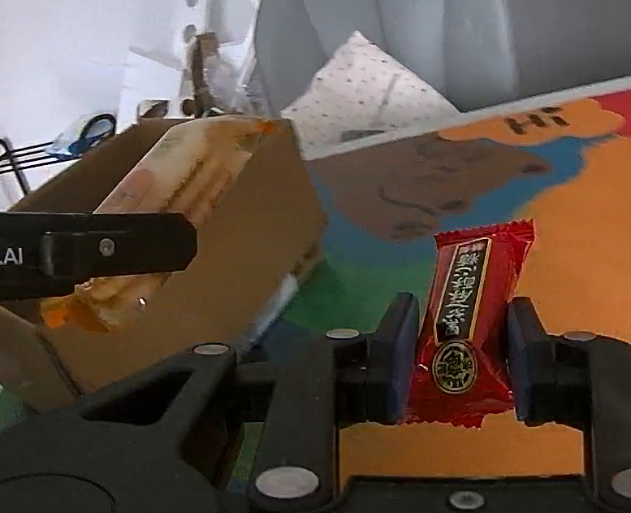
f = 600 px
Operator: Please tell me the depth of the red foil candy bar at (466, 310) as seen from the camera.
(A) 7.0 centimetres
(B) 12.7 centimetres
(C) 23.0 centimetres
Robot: B
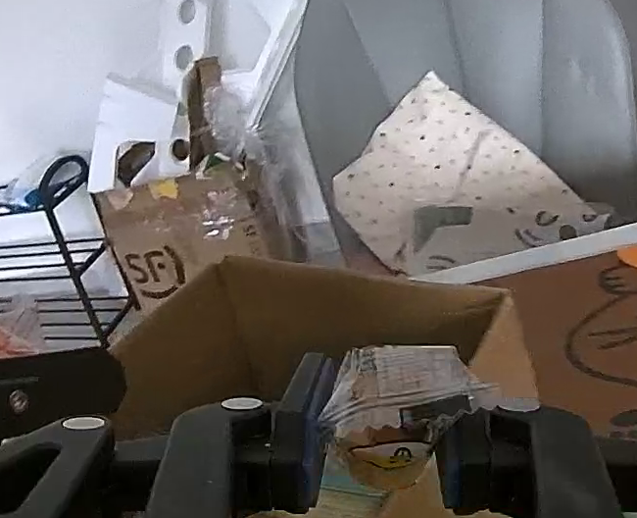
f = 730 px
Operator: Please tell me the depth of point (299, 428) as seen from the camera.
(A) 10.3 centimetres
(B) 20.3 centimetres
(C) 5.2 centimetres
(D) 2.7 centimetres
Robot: A
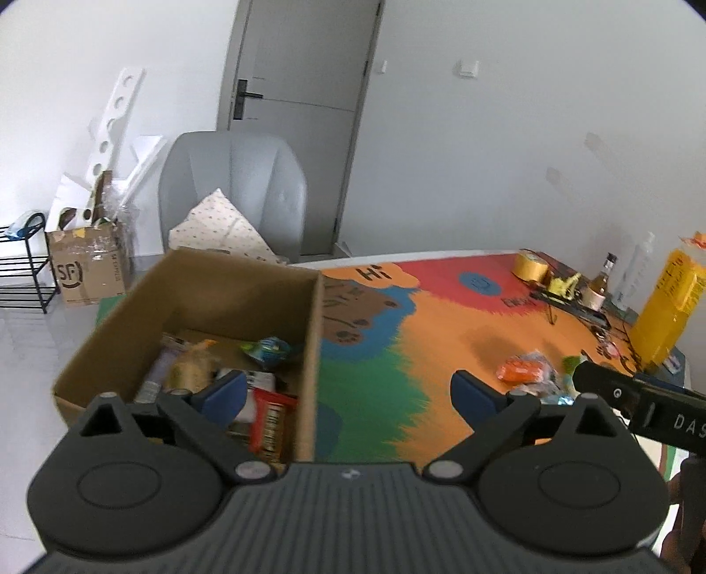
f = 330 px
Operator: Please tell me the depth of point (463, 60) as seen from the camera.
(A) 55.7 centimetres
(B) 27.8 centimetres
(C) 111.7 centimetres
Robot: C
